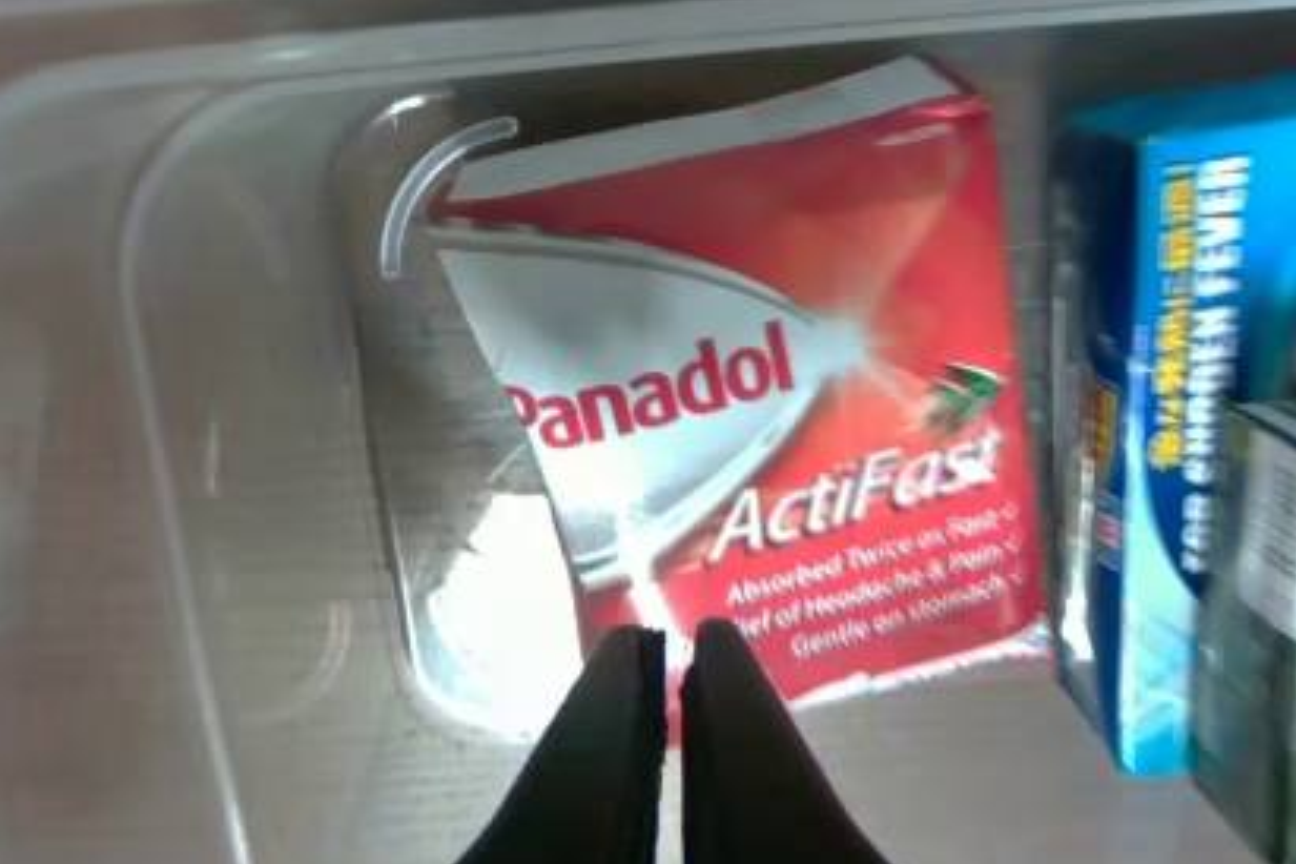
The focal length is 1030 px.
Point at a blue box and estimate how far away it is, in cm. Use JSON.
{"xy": [1193, 168], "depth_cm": 13.6}
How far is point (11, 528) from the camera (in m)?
0.164
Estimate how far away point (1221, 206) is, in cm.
13.7
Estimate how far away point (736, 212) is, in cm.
12.2
